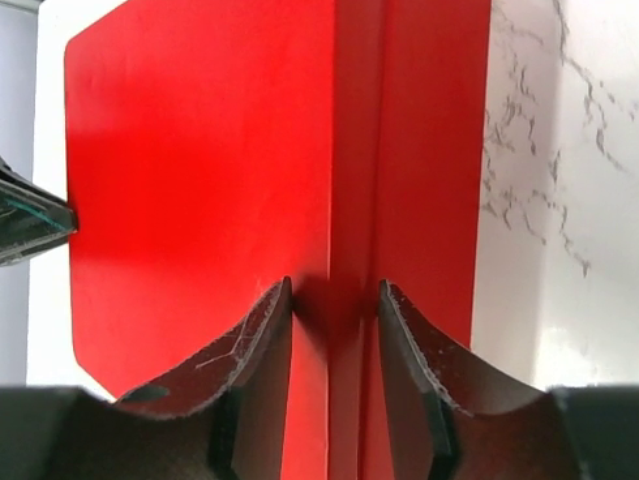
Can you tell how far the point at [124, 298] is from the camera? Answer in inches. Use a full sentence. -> The camera sees the point at [124, 298] at a depth of 10.2 inches.
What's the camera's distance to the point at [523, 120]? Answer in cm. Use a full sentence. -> The point at [523, 120] sits 17.1 centimetres from the camera.
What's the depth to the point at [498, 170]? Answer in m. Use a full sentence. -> The point at [498, 170] has a depth from the camera of 0.178 metres.
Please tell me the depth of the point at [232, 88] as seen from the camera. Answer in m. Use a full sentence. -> The point at [232, 88] sits 0.171 metres from the camera.
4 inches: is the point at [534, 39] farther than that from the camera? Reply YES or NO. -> YES.
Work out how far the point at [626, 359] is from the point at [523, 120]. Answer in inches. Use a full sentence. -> The distance separating the point at [626, 359] and the point at [523, 120] is roughly 3.3 inches.
